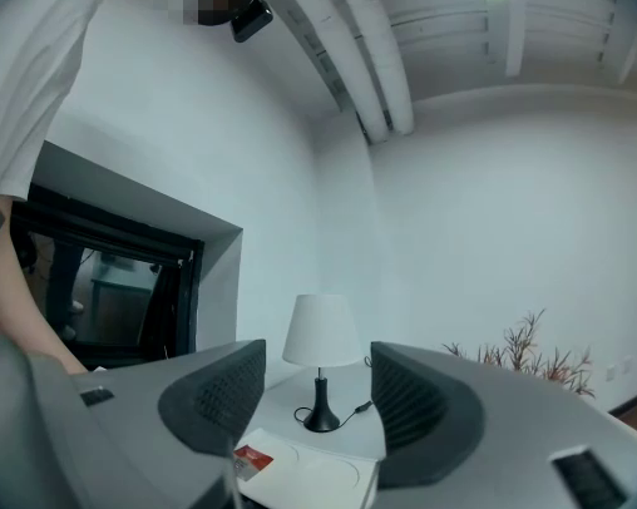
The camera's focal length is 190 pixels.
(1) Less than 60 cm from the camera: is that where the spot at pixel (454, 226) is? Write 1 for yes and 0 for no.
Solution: 0
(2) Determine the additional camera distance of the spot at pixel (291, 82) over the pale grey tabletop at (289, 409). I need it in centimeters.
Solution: 58.8 cm
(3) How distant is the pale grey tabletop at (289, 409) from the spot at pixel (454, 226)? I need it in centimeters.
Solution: 120.8 cm
